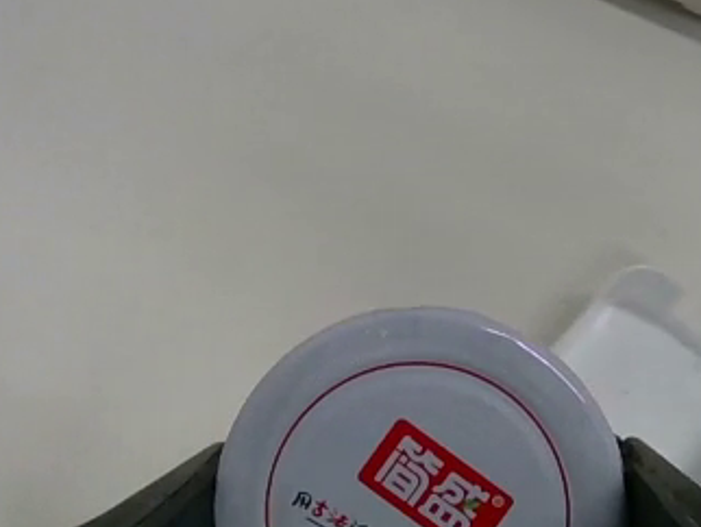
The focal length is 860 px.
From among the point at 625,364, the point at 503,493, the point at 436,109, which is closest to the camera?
the point at 503,493

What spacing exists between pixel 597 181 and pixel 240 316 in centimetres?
17.6

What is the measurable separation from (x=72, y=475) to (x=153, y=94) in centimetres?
18.4

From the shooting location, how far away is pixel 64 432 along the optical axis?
367mm

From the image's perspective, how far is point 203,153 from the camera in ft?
1.378

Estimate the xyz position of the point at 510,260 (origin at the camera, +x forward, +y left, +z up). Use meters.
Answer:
(0.386, -0.072, 0.001)

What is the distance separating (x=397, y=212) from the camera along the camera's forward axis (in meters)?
0.400

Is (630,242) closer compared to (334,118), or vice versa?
(630,242)

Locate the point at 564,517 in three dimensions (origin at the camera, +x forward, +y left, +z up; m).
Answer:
(0.117, -0.030, -0.036)

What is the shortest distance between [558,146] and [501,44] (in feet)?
0.211

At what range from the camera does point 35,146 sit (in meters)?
0.427

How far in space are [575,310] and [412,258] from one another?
7.7 cm

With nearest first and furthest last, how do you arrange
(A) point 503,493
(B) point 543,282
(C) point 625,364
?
1. (A) point 503,493
2. (C) point 625,364
3. (B) point 543,282

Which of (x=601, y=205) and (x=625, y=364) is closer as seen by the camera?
(x=625, y=364)

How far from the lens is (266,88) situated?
433 mm

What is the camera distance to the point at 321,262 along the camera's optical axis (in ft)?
1.285

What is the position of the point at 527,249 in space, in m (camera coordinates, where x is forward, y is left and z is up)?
(0.387, -0.081, 0.006)

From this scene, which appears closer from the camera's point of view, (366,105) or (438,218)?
(438,218)

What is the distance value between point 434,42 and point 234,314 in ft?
0.560

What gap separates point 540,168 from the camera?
15.94 inches

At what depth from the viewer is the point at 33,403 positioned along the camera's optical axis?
0.373 meters

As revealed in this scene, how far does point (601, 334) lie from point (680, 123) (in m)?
0.122

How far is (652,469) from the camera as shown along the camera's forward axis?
11.8 centimetres
